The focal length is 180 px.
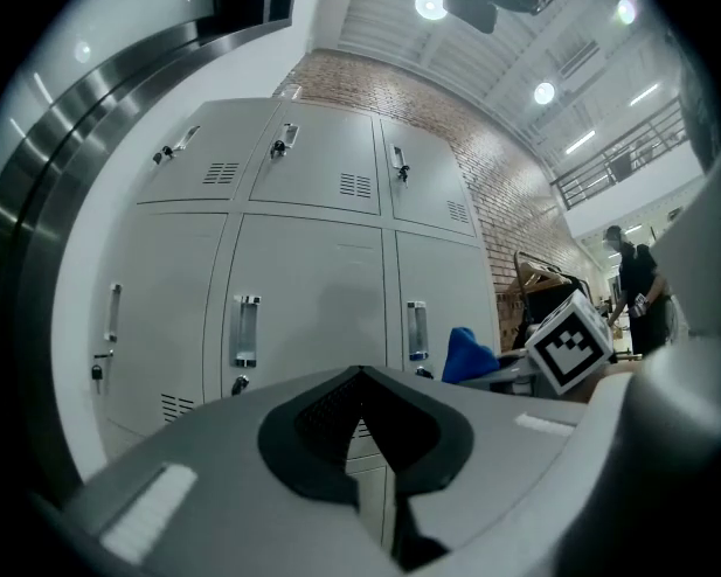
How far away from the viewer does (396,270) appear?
12.62 inches

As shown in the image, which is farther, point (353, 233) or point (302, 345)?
point (353, 233)

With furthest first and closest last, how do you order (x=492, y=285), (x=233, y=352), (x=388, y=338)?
(x=492, y=285) > (x=388, y=338) > (x=233, y=352)

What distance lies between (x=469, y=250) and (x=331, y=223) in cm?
35.0

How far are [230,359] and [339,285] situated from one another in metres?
0.196

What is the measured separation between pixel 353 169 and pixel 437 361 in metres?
0.442

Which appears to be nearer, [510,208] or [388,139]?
[388,139]

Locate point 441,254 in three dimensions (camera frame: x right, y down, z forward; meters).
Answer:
(0.180, -0.077, 0.369)

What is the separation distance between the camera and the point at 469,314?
354mm

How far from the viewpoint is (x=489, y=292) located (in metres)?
0.396

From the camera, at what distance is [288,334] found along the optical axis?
0.240 meters

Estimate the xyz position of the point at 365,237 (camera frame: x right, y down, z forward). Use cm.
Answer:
(0.9, -9.4, 31.8)

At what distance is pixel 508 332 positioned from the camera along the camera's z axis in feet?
3.525

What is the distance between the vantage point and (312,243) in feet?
0.930

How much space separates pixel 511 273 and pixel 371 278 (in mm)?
1644

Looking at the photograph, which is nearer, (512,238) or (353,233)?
(353,233)

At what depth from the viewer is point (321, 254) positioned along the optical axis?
0.933ft

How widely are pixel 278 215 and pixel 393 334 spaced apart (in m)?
0.284

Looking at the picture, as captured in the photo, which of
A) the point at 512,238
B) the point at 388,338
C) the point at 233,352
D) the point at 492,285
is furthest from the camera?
the point at 512,238

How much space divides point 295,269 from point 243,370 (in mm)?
168

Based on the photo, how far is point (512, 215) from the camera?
1569 mm

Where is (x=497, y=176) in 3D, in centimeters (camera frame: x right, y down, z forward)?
(183.6, -149.1, 176.2)

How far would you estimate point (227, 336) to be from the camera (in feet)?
0.699
